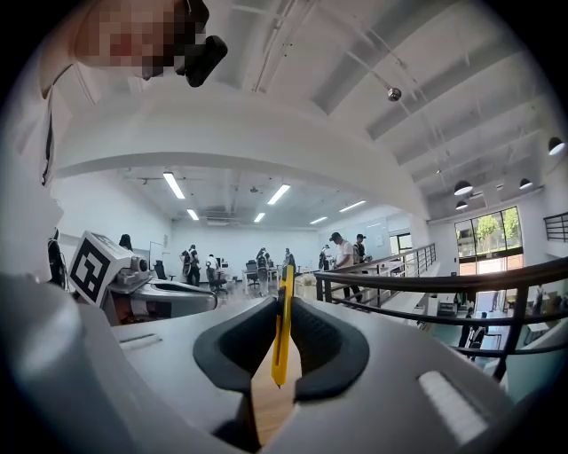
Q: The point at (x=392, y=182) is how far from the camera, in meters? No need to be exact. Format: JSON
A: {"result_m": 2.6}
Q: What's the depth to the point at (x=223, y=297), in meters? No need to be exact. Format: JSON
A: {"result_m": 3.7}
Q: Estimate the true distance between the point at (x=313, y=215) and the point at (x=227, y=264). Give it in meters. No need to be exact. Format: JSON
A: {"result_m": 4.3}
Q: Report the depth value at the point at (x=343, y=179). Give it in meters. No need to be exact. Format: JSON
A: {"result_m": 1.7}
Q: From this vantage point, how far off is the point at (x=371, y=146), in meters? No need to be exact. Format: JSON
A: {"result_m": 2.4}
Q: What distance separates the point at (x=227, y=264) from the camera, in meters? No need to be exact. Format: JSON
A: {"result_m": 5.2}
